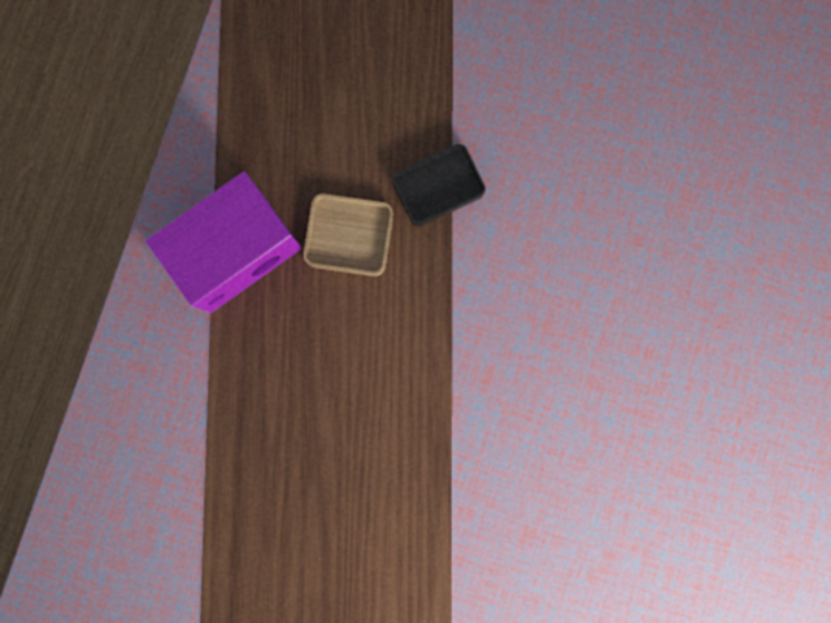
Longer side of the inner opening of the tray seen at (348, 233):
6.6 cm
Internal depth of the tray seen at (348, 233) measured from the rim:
0.8 cm
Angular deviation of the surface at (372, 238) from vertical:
90 degrees
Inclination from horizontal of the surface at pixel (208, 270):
0 degrees
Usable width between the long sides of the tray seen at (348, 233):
5.9 cm
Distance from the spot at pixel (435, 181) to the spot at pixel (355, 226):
8.1 cm
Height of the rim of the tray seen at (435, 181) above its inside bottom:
1.0 cm
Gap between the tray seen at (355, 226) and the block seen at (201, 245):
0.4 cm
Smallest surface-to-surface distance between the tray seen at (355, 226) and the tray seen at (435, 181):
1.1 cm
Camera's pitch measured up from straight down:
6 degrees
